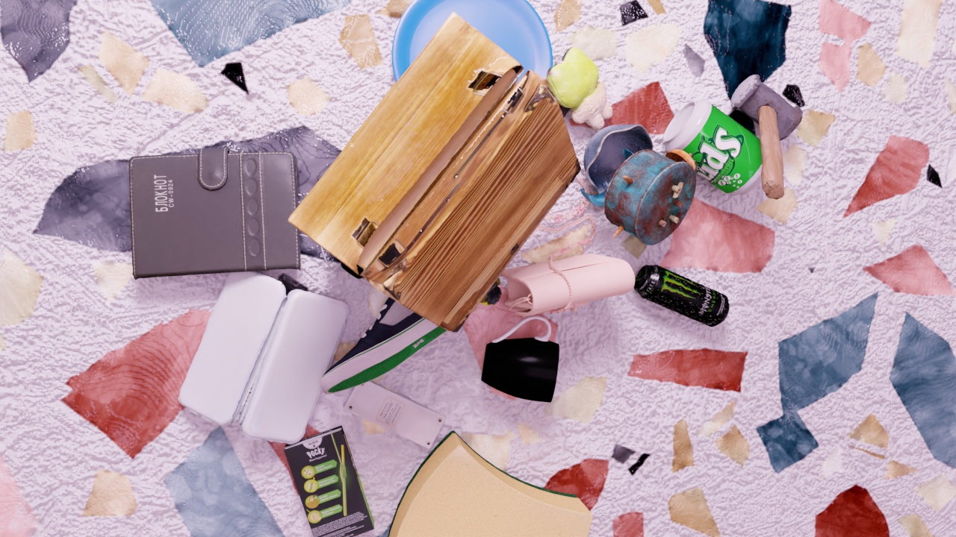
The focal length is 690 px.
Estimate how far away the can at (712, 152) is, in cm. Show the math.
Opposite edges: (673, 117), (759, 178)
Actual size ≈ 15.1 cm
Apparent size = √((759 - 673)² + (178 - 117)²) = 105 px
Distance from the camera = focal length · actual size / apparent size = 690 · 15.1 / 105 = 99.2 cm
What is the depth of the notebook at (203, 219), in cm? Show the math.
Opposite edges: (130, 205), (296, 205)
Actual size ≈ 21.7 cm
Apparent size = 296 - 130 = 166 px
Distance from the camera = focal length · actual size / apparent size = 690 · 21.7 / 166 = 90.2 cm
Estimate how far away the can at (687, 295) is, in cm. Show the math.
Opposite edges: (636, 275), (727, 315)
Actual size ≈ 14.5 cm
Apparent size = √((727 - 636)² + (315 - 275)²) = 99 px
Distance from the camera = focal length · actual size / apparent size = 690 · 14.5 / 99 = 101.1 cm
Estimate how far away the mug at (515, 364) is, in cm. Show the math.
Opposite edges: (534, 315), (534, 401)
Actual size ≈ 11.9 cm
Apparent size = 401 - 315 = 86 px
Distance from the camera = focal length · actual size / apparent size = 690 · 11.9 / 86 = 95.5 cm
